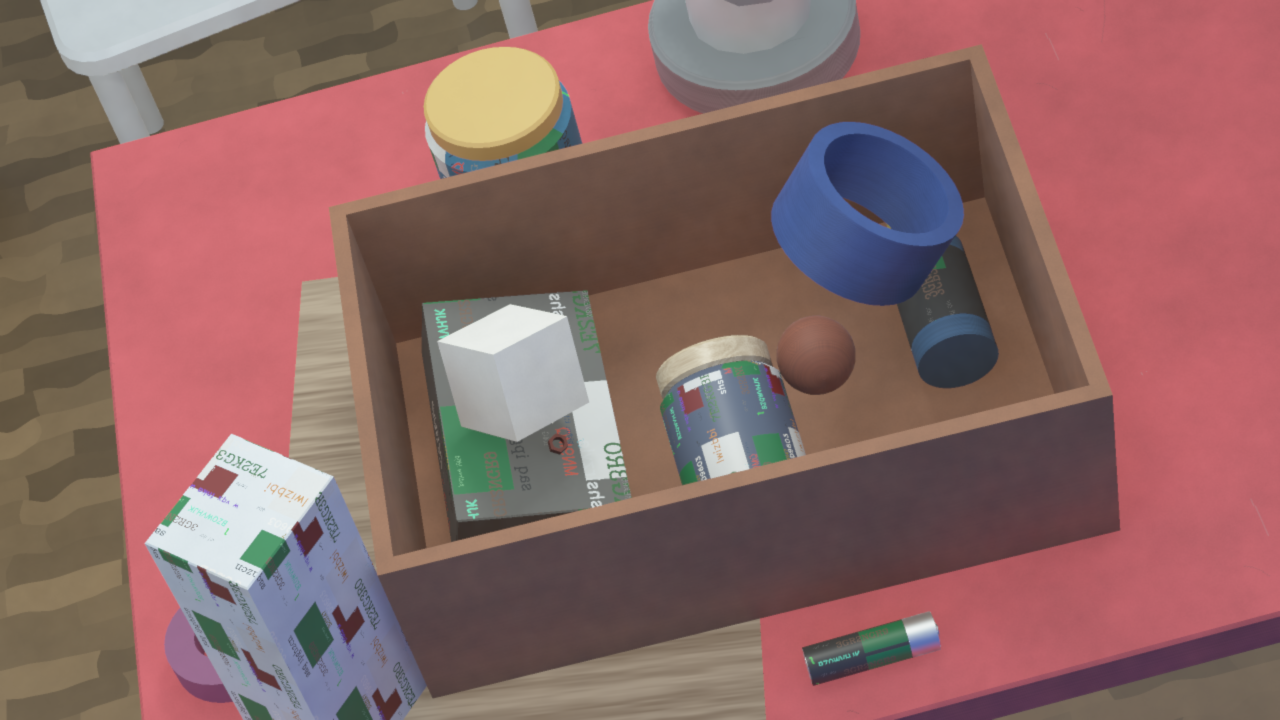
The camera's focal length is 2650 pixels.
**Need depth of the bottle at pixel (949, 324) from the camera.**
approximately 1.46 m

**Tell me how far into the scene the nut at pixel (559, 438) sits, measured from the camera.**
approximately 1.45 m

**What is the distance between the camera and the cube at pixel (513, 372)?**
approximately 1.40 m

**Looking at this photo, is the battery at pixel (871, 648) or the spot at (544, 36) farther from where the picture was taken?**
the spot at (544, 36)

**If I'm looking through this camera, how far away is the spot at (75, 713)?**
approximately 2.49 m

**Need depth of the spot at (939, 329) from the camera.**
approximately 1.46 m

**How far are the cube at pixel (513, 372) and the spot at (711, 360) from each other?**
approximately 0.11 m

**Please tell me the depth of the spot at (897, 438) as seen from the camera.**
approximately 1.33 m

